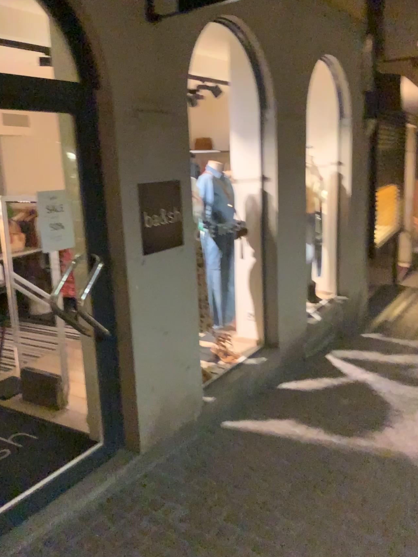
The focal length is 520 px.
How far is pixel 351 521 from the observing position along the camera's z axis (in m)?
2.61

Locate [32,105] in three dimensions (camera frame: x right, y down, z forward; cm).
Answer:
(-81, -79, 237)

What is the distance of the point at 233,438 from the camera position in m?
3.51

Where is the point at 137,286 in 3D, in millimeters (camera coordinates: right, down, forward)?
(-401, 46, 2942)

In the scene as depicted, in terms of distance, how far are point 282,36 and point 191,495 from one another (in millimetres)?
3459

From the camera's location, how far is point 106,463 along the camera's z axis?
295 cm

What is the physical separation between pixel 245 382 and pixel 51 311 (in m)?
1.60

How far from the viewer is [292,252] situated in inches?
183

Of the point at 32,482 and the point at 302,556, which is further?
the point at 32,482

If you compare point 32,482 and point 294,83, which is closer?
point 32,482

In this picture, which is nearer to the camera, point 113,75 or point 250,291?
point 113,75

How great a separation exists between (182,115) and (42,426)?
7.17 feet

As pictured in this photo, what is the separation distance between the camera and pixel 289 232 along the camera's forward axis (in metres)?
4.60

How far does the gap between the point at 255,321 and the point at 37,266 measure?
1.97m

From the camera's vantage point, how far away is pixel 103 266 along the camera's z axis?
2.87 m

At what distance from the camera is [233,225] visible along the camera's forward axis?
13.8 ft

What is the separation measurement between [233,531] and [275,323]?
230 cm

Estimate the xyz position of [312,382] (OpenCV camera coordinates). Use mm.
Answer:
(888, 895, 4538)

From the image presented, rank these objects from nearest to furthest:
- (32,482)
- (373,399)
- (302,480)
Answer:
(32,482)
(302,480)
(373,399)

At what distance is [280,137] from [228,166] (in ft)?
1.64

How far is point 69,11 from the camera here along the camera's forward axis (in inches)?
97.4

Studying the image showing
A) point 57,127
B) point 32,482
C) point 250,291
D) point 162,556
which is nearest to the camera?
point 162,556

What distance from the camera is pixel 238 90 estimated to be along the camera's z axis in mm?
4319
